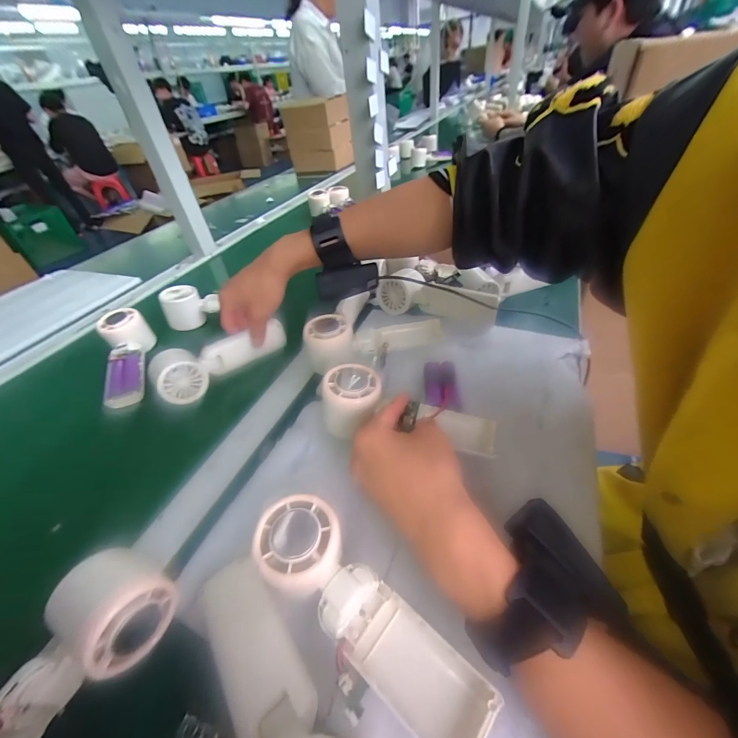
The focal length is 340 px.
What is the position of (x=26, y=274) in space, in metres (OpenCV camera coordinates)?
(-2.011, -0.557, 1.967)

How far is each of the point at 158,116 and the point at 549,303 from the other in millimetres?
731

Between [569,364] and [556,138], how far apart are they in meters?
0.23

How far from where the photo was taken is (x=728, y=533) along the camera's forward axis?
217 millimetres

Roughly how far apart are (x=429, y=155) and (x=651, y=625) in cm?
133.1

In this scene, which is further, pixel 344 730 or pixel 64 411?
pixel 64 411

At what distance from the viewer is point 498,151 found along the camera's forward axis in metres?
0.30

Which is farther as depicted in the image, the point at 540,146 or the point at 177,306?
the point at 177,306

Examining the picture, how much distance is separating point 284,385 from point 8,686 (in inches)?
11.29

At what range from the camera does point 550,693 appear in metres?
0.17

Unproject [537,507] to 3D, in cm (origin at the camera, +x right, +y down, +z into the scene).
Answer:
(11.3, 9.3, 22.5)

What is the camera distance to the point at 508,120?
1.30 m

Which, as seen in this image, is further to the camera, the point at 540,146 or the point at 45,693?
the point at 540,146

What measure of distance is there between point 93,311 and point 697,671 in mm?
879

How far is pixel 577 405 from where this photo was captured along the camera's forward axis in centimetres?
32.8

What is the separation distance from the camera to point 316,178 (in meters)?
1.21

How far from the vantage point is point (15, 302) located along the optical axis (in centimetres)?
62.6

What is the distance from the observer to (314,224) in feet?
1.20

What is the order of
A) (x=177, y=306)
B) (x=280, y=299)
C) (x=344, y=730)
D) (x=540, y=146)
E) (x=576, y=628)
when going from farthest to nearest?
1. (x=177, y=306)
2. (x=280, y=299)
3. (x=540, y=146)
4. (x=344, y=730)
5. (x=576, y=628)

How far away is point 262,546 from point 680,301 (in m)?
0.33

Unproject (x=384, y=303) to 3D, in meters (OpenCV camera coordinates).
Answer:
(0.022, -0.094, 0.481)

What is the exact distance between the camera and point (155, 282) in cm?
66.9

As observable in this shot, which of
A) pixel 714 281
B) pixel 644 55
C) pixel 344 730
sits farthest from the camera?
pixel 644 55
